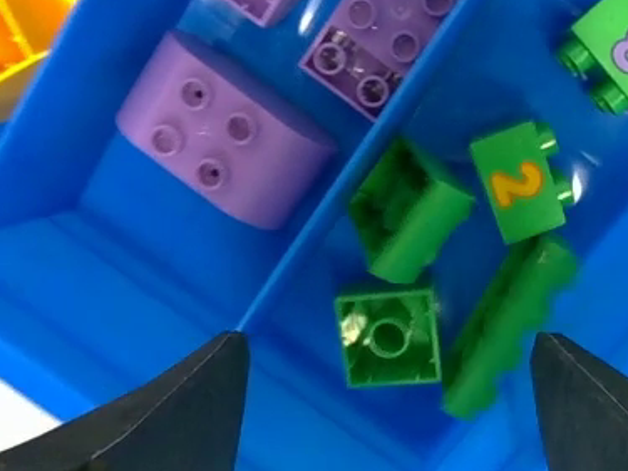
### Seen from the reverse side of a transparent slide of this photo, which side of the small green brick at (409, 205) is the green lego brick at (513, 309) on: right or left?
left

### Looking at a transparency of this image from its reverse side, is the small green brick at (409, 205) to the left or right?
left

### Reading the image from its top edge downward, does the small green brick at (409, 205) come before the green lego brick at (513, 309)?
yes

